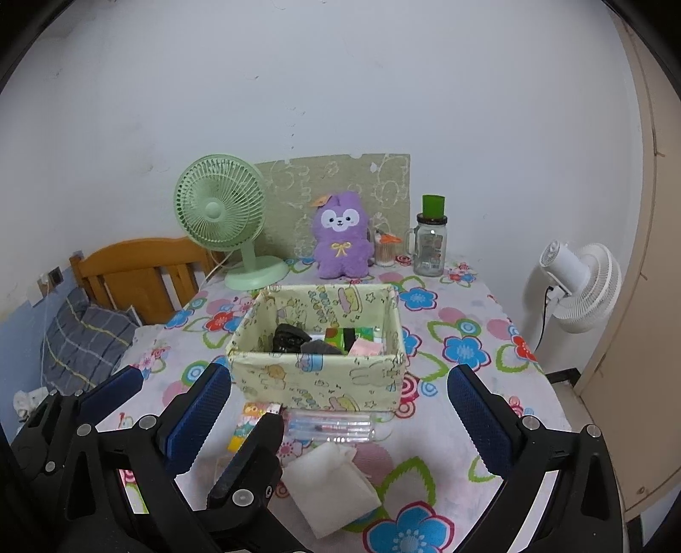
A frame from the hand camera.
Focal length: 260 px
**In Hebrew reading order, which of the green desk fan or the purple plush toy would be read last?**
the green desk fan

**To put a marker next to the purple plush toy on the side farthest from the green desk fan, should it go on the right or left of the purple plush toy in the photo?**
right

